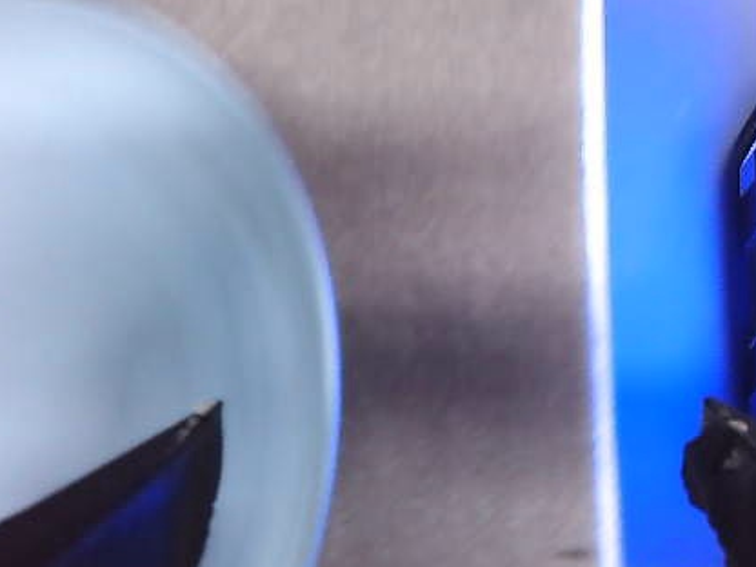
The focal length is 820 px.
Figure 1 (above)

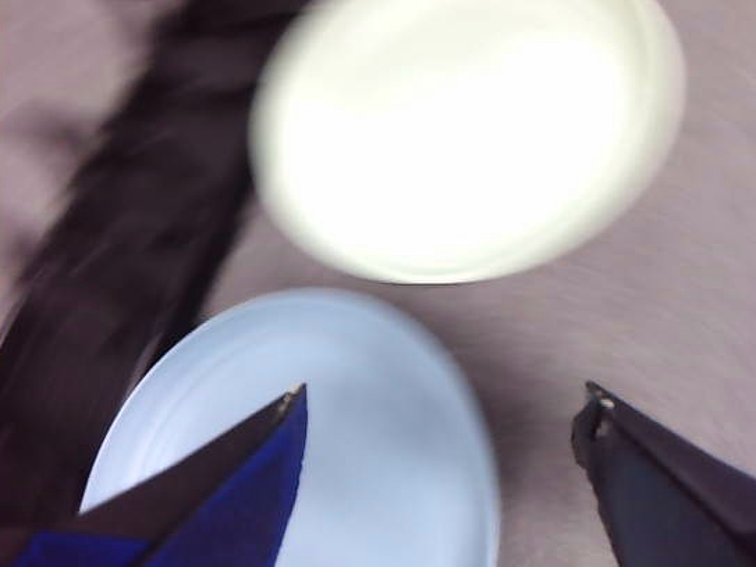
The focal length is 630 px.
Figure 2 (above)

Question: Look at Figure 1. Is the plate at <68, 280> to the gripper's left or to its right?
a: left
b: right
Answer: a

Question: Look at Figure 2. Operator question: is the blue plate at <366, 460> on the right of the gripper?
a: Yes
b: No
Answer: b

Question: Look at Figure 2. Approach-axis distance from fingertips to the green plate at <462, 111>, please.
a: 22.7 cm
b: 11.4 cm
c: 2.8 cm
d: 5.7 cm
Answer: a

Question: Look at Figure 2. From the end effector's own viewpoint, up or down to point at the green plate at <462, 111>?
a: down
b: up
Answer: b

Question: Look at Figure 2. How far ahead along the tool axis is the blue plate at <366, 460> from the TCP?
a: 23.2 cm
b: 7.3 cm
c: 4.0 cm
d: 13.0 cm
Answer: d

